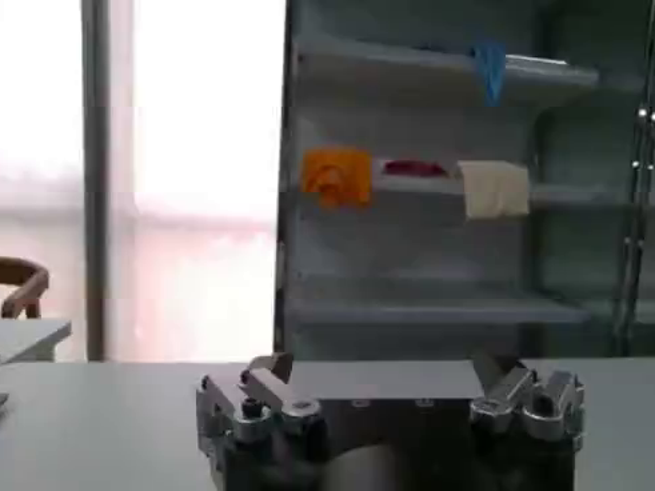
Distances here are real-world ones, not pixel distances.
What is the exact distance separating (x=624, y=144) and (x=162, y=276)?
1.827m

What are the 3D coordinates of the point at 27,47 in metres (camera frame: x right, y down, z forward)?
(-1.064, -0.705, 1.642)

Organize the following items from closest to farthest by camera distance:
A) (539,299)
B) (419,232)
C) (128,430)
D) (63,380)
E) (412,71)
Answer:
(128,430)
(63,380)
(412,71)
(539,299)
(419,232)

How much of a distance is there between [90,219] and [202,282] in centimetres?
46.5

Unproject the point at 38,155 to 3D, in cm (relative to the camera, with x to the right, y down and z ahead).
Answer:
(-106.2, -33.1, 169.1)

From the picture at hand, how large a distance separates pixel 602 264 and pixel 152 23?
6.197 feet

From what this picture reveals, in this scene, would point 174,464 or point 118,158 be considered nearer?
point 174,464

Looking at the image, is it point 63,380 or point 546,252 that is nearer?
point 63,380

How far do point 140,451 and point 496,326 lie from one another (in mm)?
1429

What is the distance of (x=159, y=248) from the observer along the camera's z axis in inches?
68.09

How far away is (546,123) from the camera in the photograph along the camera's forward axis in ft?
5.118

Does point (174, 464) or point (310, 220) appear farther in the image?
point (310, 220)

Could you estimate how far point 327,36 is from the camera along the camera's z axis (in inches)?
61.46

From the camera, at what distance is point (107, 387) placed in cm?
54.4

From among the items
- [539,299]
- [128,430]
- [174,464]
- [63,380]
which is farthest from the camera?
[539,299]

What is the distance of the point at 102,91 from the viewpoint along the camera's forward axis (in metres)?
1.668

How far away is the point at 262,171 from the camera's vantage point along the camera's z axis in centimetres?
169.4

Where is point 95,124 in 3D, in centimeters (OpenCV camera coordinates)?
(-84.4, -44.0, 166.5)

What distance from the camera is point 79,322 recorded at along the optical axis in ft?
5.740

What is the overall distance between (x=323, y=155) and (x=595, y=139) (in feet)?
3.611

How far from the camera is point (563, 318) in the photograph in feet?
4.124

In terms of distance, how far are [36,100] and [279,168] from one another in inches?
37.16

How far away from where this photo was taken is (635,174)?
44.36 inches
